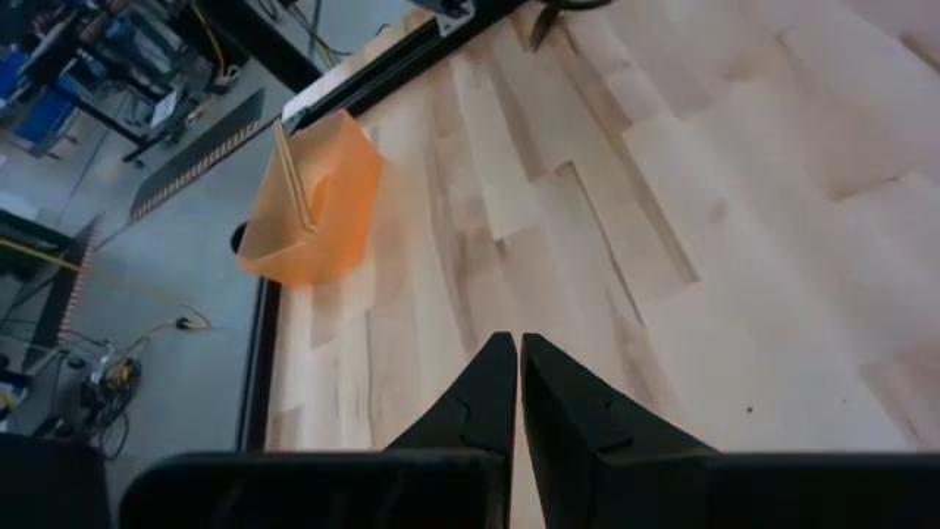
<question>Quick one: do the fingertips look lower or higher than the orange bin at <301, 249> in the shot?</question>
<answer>lower</answer>
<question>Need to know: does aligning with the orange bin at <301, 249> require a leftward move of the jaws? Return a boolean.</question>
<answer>true</answer>
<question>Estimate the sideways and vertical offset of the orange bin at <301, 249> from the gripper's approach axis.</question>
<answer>179 millimeters left, then 84 millimeters down</answer>
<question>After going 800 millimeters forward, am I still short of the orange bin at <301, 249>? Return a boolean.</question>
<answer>false</answer>
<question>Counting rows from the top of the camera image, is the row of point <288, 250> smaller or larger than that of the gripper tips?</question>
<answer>smaller</answer>
